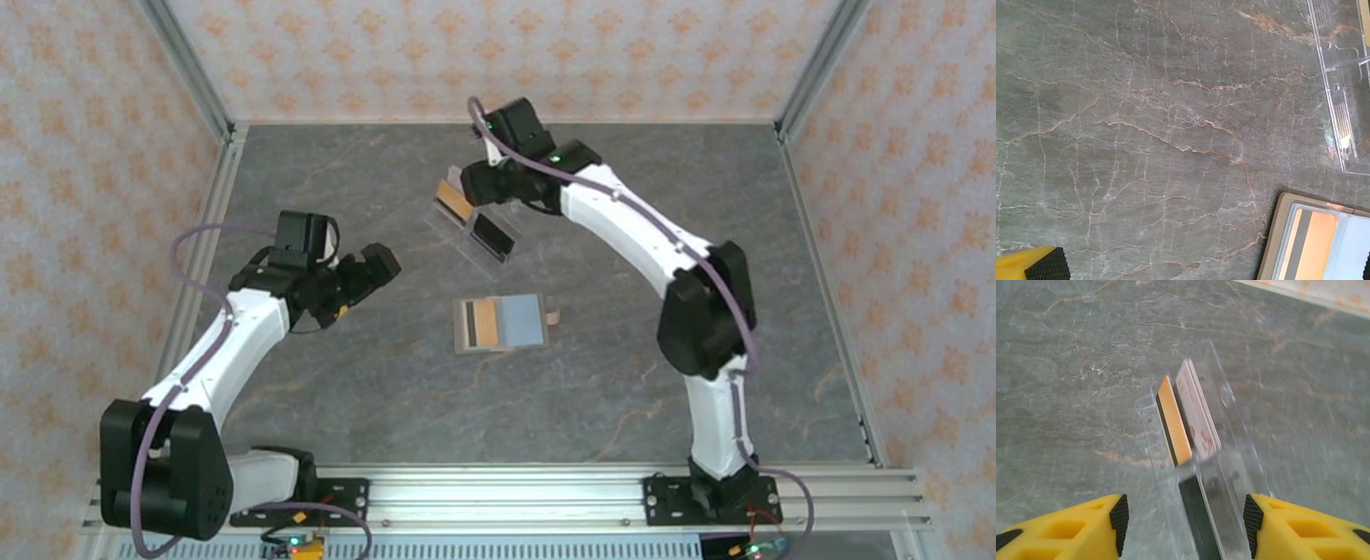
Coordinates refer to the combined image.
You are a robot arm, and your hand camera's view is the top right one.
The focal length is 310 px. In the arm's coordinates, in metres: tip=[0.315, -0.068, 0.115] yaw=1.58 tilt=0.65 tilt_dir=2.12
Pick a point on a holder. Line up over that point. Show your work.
Holder: at (1355, 78)
Where the gripper would land: (1121, 188)
Gap right in the image ≈ 0.215 m
Gap up in the image ≈ 0.071 m
Image right, in the arm's axes = (cos(yaw), sin(yaw)) = (cos(1.58), sin(1.58)) = (-0.009, 1.000)
Image up, in the arm's axes = (-sin(yaw), cos(yaw)) = (-1.000, -0.009)
Move = gap right × image right + gap up × image up = 0.215 × (-0.009, 1.000) + 0.071 × (-1.000, -0.009) = (-0.073, 0.214) m
Target = tip + move = (0.315, -0.068) + (-0.073, 0.214) = (0.242, 0.146) m
Length of the move = √((-0.073)² + 0.214²) = 0.226 m
Lined up to begin with (within 0.02 m)? 0.226 ≥ 0.02, so no
